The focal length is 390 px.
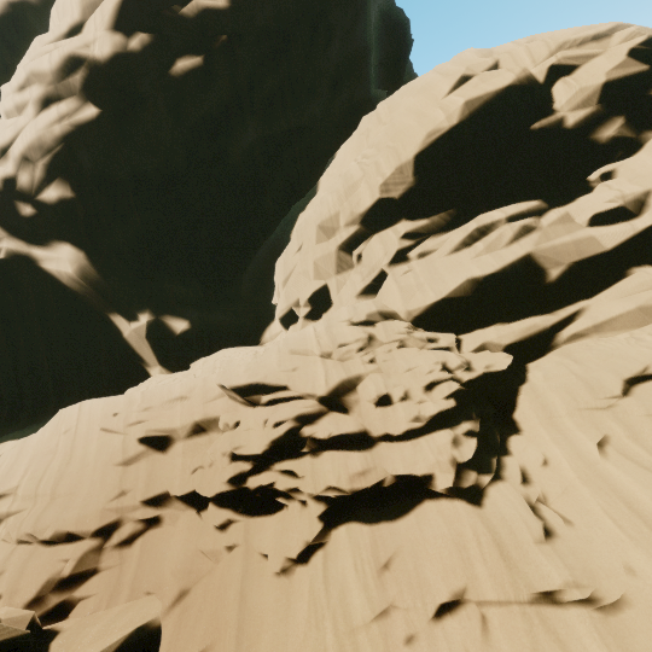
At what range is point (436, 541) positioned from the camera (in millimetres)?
7944

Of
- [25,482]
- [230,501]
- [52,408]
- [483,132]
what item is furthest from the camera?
[52,408]

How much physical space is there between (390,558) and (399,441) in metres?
2.69

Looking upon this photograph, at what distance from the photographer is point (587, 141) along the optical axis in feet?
47.6

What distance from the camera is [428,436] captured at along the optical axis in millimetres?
9580

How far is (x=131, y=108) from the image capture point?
902 inches

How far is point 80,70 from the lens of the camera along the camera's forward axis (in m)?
22.7

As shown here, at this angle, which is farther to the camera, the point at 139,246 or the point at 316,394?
the point at 139,246

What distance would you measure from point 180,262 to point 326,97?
1633cm

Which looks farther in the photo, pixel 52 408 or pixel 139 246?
pixel 139 246

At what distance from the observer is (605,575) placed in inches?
273

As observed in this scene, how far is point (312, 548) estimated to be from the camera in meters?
8.70

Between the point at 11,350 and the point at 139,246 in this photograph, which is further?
the point at 139,246

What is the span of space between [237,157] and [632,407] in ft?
86.1

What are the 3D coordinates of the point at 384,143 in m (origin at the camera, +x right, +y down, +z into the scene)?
(2.31, -7.32, 15.76)

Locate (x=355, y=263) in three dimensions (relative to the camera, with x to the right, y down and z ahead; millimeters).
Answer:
(1175, -2537, 15969)

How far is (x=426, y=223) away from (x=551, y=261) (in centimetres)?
425

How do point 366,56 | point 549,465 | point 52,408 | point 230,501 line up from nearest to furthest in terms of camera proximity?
1. point 549,465
2. point 230,501
3. point 52,408
4. point 366,56

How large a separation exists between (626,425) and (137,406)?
14.1 metres

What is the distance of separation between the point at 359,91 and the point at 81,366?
27776 millimetres

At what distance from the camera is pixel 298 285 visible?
17.5 metres

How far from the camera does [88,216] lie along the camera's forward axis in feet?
73.6

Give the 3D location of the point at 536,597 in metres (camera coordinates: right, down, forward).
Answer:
(3.70, 4.79, 6.88)
